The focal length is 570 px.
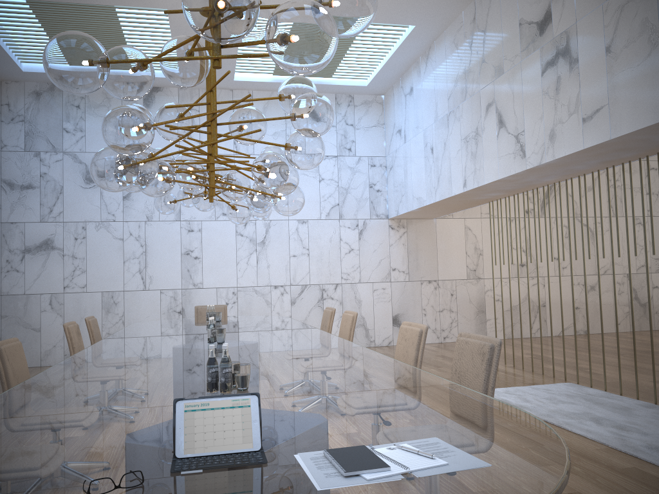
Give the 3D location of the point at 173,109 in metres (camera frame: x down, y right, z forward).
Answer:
(-0.98, -1.12, 4.09)

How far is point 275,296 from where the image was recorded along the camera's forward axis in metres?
10.8

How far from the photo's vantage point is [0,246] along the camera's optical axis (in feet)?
32.3

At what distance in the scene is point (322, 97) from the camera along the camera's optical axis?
3.57m

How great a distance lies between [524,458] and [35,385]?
8.11ft

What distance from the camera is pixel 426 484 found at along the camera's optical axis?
135 centimetres

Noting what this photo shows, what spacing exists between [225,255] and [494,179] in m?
5.37

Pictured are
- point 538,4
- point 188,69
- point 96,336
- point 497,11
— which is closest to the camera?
point 188,69

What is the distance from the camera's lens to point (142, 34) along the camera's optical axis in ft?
28.2

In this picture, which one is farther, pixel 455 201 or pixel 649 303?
pixel 455 201

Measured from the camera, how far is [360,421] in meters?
1.97

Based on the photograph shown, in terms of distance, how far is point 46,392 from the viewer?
2714 millimetres

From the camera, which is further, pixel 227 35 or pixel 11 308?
pixel 11 308

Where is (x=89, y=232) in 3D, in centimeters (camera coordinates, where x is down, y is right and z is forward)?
(-26, -427, 1013)

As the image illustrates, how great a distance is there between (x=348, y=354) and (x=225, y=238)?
7.25m

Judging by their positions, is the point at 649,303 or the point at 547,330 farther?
the point at 547,330

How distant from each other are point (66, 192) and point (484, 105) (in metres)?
7.24

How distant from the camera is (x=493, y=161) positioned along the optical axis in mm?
7199

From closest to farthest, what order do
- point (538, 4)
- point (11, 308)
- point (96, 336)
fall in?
point (538, 4) < point (96, 336) < point (11, 308)

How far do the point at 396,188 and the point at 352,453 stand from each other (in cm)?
952

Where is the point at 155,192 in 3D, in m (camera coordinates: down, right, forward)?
(-0.39, -1.25, 4.09)

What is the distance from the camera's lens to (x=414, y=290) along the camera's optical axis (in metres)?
11.4

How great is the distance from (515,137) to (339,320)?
215 inches
